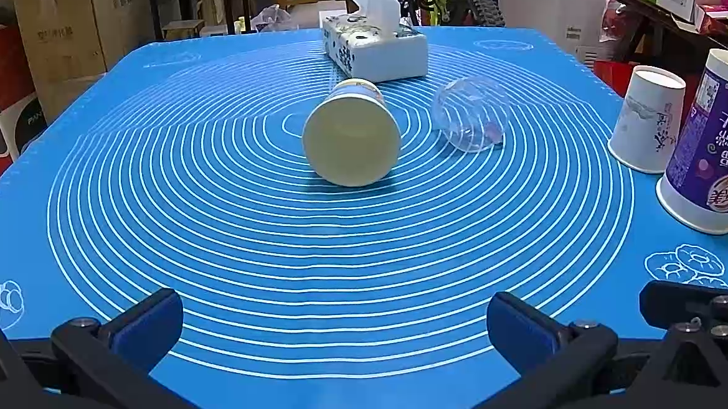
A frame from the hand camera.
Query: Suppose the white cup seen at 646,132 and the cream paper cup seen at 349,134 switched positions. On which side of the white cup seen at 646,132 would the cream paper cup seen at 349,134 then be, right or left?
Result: Right
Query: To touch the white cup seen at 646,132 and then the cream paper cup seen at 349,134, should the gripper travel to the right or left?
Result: Left
